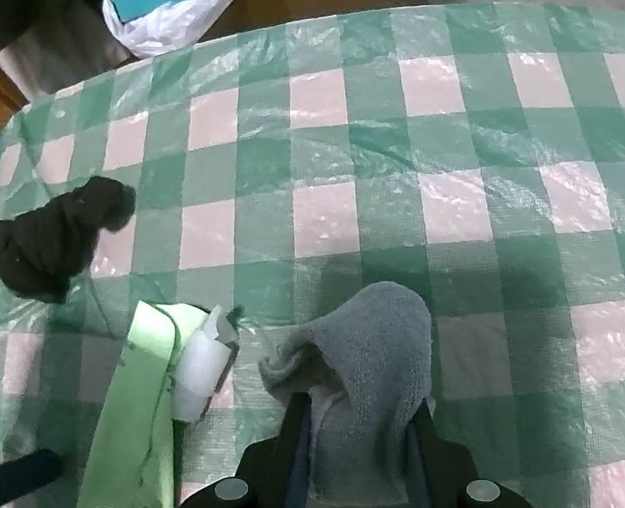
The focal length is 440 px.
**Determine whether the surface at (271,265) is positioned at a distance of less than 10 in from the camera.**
yes

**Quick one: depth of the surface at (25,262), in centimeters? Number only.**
18.6

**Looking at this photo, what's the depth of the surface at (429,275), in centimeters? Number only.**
18.0

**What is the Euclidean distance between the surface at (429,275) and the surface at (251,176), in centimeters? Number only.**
10.0

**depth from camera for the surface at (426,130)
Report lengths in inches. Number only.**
7.9

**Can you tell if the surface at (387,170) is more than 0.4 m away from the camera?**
no

